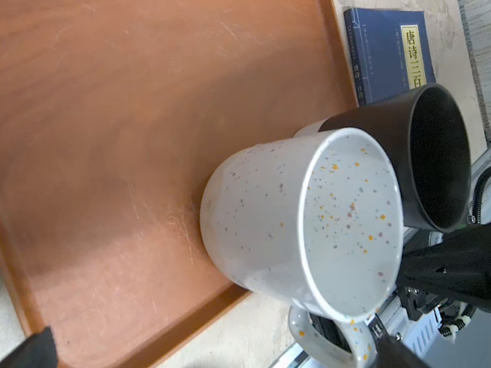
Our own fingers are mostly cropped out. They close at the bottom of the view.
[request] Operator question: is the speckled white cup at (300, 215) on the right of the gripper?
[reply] yes
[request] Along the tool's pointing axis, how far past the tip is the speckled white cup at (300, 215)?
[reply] ~6 cm
